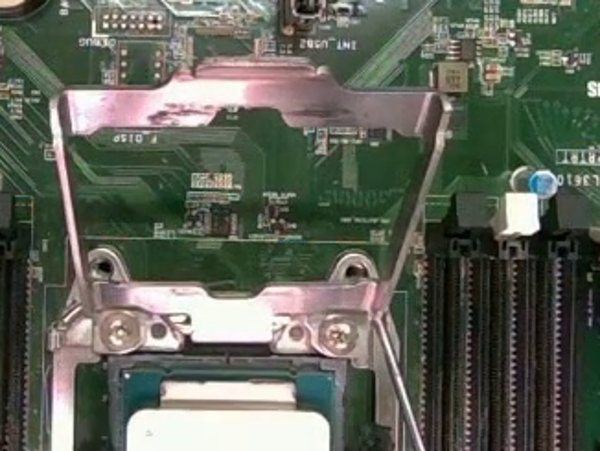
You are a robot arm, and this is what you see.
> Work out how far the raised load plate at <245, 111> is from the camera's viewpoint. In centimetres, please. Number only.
16.3
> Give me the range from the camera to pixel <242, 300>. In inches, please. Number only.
6.2
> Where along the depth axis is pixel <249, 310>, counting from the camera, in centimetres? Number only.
15.6
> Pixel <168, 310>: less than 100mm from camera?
no
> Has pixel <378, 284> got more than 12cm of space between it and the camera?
yes
